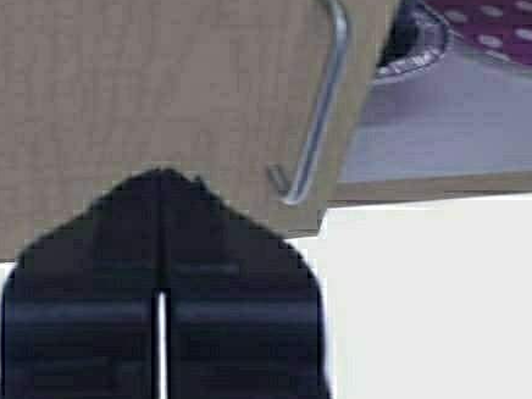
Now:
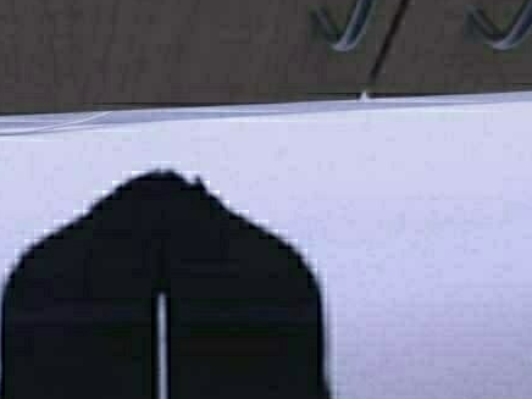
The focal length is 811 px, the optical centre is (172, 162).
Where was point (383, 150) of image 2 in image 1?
[378, 255]
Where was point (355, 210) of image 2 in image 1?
[350, 315]
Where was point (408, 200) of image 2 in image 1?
[401, 304]
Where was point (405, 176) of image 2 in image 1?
[399, 280]
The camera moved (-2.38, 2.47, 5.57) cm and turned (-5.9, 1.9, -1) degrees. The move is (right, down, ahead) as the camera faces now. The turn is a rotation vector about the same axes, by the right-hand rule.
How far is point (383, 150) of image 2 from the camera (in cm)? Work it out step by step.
In image 1: (378, 255)
Lens distortion: small
With the camera's turn undone = (378, 255) rotated by (5.9, -1.9, 1) degrees = (347, 174)
Disparity in x = 347 − 383 = -36 px
Pixels from centre = 347 − 172 = 175 px
Depth = (focal length × move right − pixels from centre × move ahead) / disparity = (811 × (-2.38) − 175 × 5.57) / (-36) = (-1930.18 − 974.75) / (-36) = -2904.93 / (-36) = 80.7 cm
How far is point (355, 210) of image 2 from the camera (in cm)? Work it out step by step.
In image 1: (350, 315)
Lens distortion: small
With the camera's turn undone = (350, 315) rotated by (5.9, -1.9, 1) degrees = (318, 232)
Disparity in x = 318 − 355 = -37 px
Pixels from centre = 318 − 172 = 146 px
Depth = (focal length × move right − pixels from centre × move ahead) / disparity = (811 × (-2.38) − 146 × 5.57) / (-37) = (-1930.18 − 813.22) / (-37) = -2743.4 / (-37) = 74.1 cm
